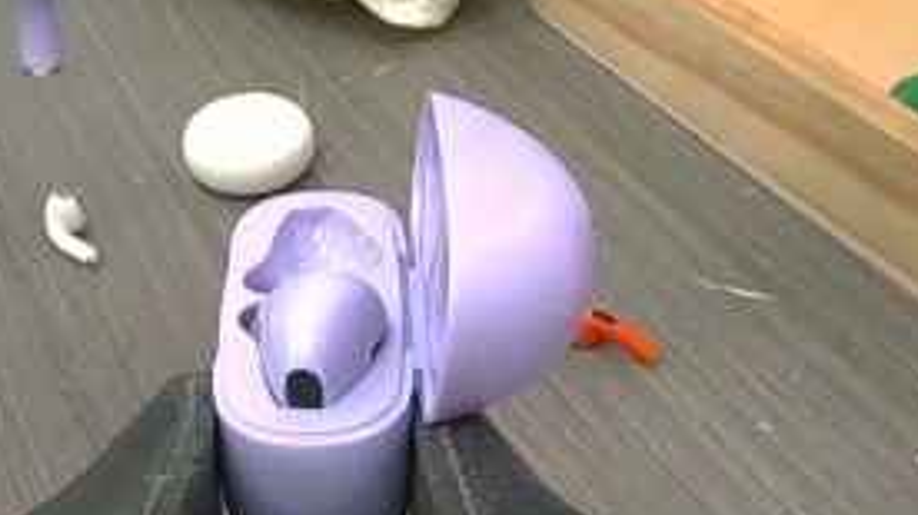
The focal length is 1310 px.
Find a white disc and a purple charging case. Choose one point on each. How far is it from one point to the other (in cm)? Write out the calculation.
White disc: at (254, 137), depth ≈ 48.1 cm
Purple charging case: at (480, 277), depth ≈ 12.1 cm
Offset across the image ≈ 6.1 cm
Depth offset = 48.1 − 12.1 = 36.0 cm
Distance = √(offset across the image² + depth offset²) = √(6.1² + 36.0²) = 36.5 cm
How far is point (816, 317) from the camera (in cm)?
41.5
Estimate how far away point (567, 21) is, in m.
0.554
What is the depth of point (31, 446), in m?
0.392
